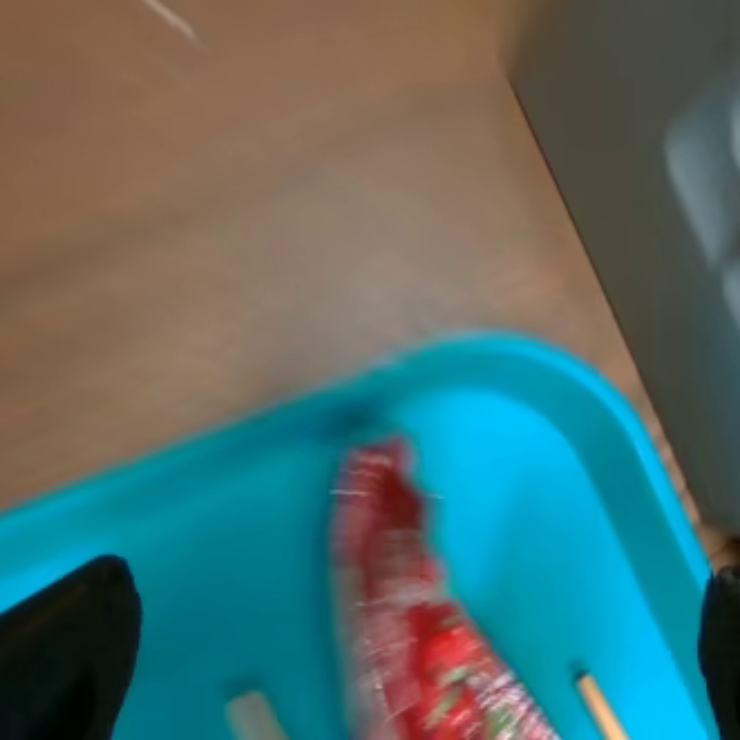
1. What about the teal tray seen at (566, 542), within 20 centimetres of the jaw tips?
yes
